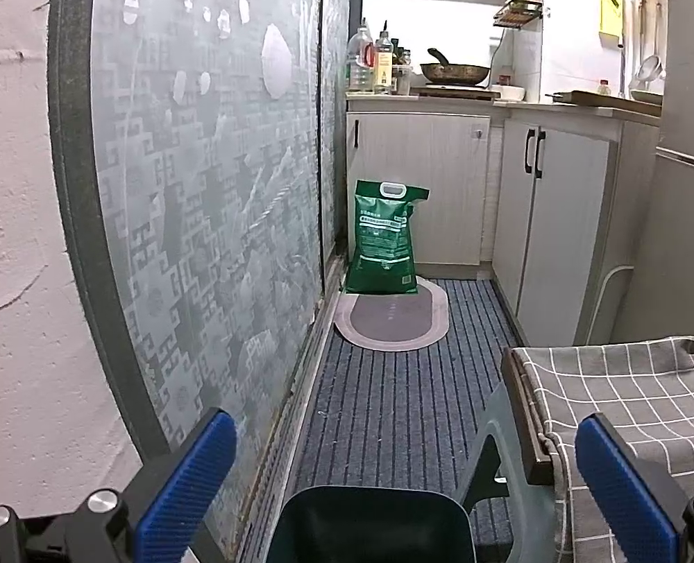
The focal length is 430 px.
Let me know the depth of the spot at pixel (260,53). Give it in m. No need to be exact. 0.61 metres
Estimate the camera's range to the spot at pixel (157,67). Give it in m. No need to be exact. 0.34 metres
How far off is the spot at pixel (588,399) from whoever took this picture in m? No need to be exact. 0.36 metres
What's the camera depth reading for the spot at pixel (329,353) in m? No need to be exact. 1.27 metres
